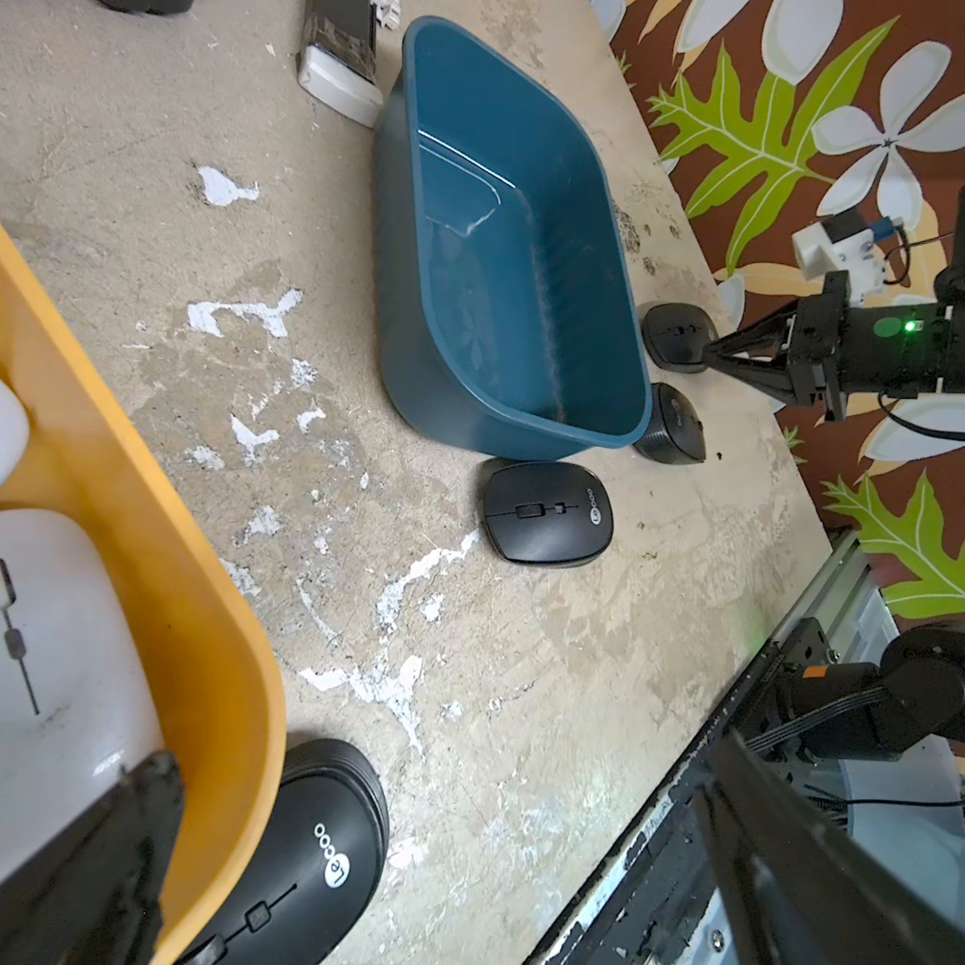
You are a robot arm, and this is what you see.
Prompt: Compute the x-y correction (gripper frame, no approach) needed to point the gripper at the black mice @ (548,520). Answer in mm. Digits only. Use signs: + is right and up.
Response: [53, -72]

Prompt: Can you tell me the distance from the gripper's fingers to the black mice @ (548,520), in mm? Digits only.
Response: 218

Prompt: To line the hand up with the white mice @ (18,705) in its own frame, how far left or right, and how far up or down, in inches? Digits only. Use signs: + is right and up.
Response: [-4.8, -1.4]

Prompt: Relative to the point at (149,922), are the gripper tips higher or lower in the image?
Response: higher

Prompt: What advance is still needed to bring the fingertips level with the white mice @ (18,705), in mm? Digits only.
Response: 45

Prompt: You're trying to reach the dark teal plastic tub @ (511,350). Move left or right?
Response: right

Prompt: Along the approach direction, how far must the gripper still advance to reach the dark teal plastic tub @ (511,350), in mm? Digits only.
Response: 301

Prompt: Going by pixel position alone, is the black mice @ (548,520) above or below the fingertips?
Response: above

